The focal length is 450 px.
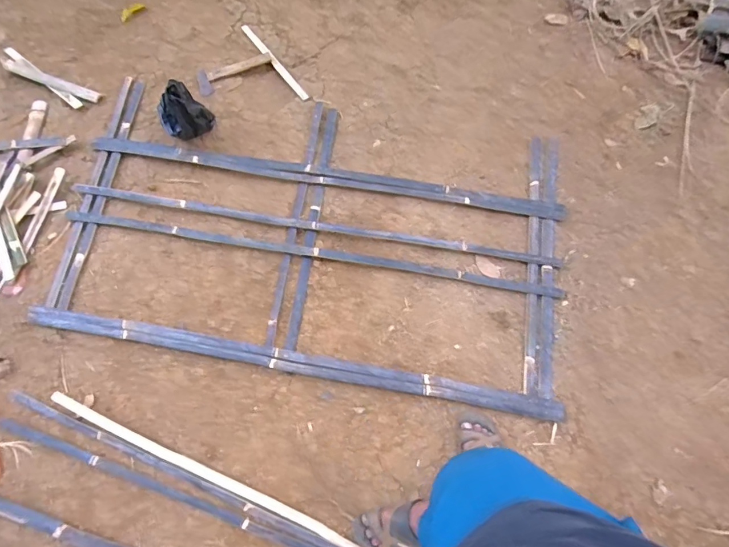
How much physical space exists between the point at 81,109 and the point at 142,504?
127.0 cm

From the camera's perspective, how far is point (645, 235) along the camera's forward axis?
4.691 feet

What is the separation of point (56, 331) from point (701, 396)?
1.809 meters

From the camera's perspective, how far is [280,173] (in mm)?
1418

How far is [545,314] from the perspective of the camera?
1.329 metres

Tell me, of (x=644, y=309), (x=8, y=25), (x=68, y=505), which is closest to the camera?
(x=68, y=505)

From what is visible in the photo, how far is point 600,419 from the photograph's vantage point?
124.7 cm

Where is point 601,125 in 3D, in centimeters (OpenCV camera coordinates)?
(78.1, -49.1, 155.6)

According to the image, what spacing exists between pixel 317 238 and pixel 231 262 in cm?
27.5

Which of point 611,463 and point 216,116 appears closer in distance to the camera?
point 611,463

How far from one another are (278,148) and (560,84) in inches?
38.62

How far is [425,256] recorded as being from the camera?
1.356m

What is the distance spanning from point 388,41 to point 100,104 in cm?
104.0

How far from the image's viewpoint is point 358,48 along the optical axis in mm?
1609

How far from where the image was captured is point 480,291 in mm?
1355

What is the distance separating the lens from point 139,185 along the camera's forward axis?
1375 mm

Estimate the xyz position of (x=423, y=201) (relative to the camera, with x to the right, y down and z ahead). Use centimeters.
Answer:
(18.0, -22.7, 142.1)

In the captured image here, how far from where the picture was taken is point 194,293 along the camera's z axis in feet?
4.278

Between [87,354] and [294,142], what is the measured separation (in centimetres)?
91.1

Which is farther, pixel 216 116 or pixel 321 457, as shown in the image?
pixel 216 116

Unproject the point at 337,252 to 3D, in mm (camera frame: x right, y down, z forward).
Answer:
(-86, -65, 1348)

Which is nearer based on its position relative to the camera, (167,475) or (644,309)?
(167,475)

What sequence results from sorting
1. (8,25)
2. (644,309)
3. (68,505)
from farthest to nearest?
(8,25), (644,309), (68,505)
